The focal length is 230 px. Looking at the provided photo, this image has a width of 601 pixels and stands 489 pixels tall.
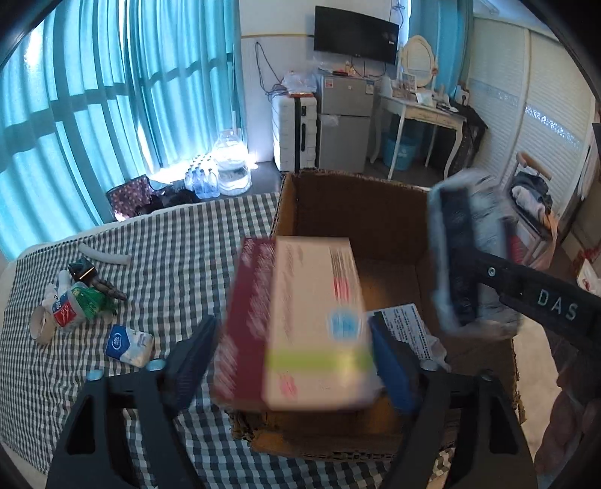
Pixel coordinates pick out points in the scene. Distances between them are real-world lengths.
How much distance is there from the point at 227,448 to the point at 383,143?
219.4 centimetres

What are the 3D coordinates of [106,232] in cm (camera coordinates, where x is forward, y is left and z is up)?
(38.9, 40.4, 5.6)

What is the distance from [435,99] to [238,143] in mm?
1671

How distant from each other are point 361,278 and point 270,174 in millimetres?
1577

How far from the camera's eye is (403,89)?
1.334m

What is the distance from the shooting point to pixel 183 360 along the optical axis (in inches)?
2.94

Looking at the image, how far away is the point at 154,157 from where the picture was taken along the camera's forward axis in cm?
165.8

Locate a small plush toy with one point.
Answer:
(64, 281)

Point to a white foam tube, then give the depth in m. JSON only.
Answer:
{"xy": [103, 254], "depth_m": 0.360}

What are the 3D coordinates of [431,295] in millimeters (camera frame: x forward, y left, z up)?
(284, -199, -53)

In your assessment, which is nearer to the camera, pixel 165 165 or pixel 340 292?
pixel 340 292

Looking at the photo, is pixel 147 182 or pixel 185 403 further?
pixel 147 182

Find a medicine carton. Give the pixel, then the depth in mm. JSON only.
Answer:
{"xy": [312, 324], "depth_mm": 94}

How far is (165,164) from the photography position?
177.1 cm

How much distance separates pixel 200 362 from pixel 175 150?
7.085ft

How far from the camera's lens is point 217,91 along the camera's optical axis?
1.434 meters

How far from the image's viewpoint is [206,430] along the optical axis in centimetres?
19.9

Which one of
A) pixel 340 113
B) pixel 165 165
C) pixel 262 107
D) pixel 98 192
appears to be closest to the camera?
pixel 98 192

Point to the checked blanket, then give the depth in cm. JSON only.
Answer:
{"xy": [180, 241], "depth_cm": 38.8}

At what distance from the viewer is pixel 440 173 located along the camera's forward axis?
6.100 feet

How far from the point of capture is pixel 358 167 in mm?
1695
